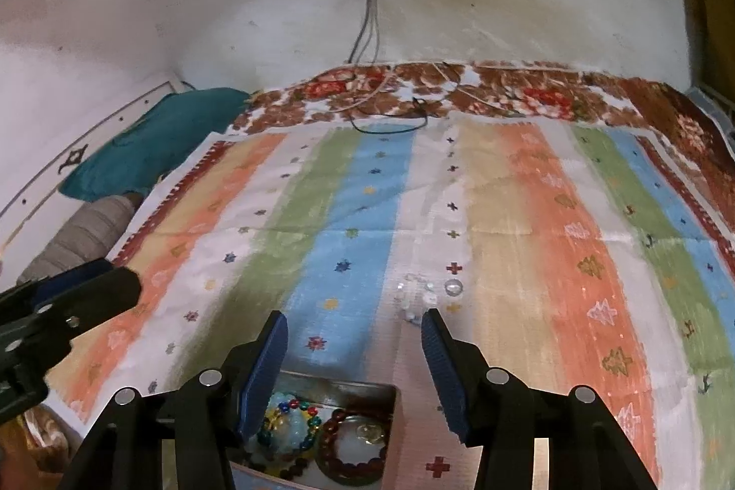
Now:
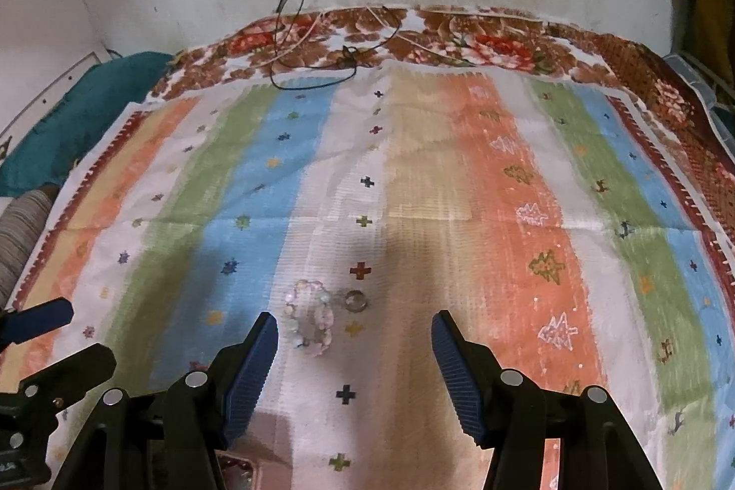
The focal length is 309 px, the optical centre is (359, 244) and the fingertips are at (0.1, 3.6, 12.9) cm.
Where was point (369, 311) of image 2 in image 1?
[464, 295]
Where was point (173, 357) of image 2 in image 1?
[291, 334]
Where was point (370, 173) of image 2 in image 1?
[453, 200]
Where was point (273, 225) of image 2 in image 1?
[379, 236]
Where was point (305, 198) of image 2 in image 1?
[403, 217]
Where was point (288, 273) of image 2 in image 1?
[396, 269]
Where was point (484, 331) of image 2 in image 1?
[548, 311]
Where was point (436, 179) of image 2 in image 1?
[503, 205]
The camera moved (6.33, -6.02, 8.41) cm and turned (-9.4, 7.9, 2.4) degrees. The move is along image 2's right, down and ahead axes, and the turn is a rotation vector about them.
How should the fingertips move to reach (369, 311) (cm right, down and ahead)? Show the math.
Same point in image 1: (464, 295)
Lens distortion: small
Corrected for the turn = (464, 295) rotated by (9.4, -7.9, -2.4) degrees = (418, 240)
Shift in y = 240 - 311 = -71 px
Pixels from centre = 240 - 244 = -4 px
Depth = (focal length * move down - pixels from centre * move ahead) / shift = (309 * (-6.02) - (-4) * 8.41) / (-71) = (-1860.18 - (-33.64)) / (-71) = -1826.54 / (-71) = 25.7 cm
Right of the camera = (x - centre x) * depth / focal length = (369 - 359) * 25.7 / 309 = 0.8 cm
Down from the camera = (y - centre y) * depth / focal length = (311 - 244) * 25.7 / 309 = 5.6 cm
From the fingertips = (right, down, depth) - fingertips = (0.8, 5.6, 25.7) - (0.1, 3.6, 12.9) = (0.7, 2.0, 12.8) cm
Between the fingers? no
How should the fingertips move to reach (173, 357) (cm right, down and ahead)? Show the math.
Same point in image 1: (291, 334)
Lens distortion: too large to triangulate
Depth by eye ~ 25.0 cm
Right of the camera ~ -18.3 cm
Down from the camera ~ 11.2 cm
From the fingertips = (right, down, depth) - fingertips = (-18.3, 11.2, 25.0) - (0.1, 3.6, 12.9) = (-18.4, 7.6, 12.1) cm
Between the fingers? no
